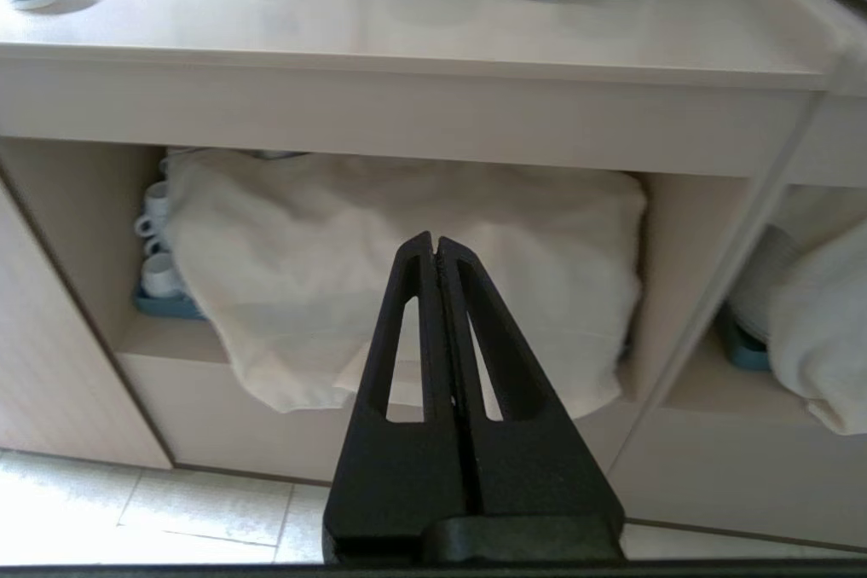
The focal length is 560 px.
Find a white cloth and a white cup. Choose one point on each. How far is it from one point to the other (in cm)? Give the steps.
White cloth: pixel (289, 227), depth ≈ 81.8 cm
White cup: pixel (160, 278), depth ≈ 89.3 cm
Gap in the image plane ≈ 23.3 cm
Depth gap = 89.3 - 81.8 = 7.5 cm
Straight-line distance = sqrt(gap in the image plane^2 + depth gap^2) = sqrt(23.3^2 + 7.5^2) = 24.5 cm
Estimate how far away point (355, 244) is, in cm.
78.8
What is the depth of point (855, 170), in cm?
50.0
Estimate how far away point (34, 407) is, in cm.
101.4
